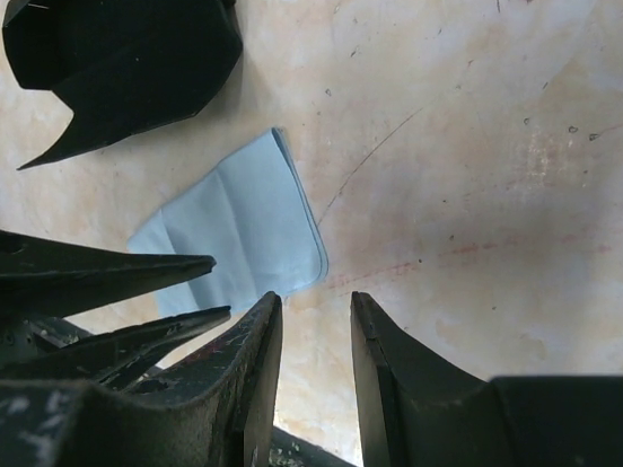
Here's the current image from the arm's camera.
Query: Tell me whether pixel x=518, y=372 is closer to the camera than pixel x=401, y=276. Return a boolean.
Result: True
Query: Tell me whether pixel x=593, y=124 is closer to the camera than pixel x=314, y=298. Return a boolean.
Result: True
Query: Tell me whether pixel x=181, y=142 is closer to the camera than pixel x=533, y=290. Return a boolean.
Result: False
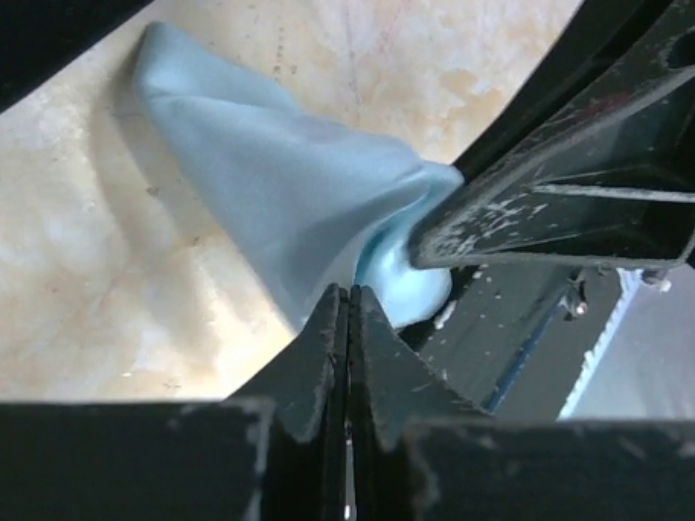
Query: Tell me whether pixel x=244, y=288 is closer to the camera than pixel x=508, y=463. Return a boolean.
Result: False
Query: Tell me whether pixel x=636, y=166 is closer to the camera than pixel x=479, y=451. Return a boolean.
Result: False
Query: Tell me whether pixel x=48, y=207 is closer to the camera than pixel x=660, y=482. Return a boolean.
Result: False
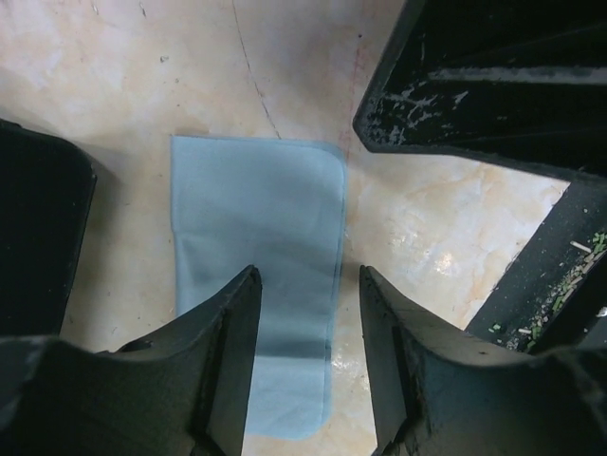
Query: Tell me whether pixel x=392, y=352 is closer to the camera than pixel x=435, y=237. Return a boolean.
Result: True
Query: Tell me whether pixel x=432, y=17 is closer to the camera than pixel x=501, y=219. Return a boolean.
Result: True
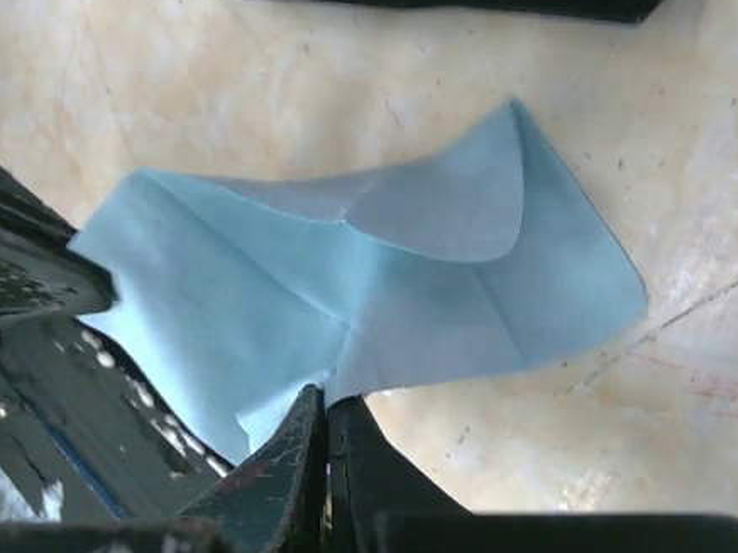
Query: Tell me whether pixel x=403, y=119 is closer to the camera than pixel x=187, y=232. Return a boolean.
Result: False
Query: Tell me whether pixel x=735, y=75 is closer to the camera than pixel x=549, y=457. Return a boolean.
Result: True
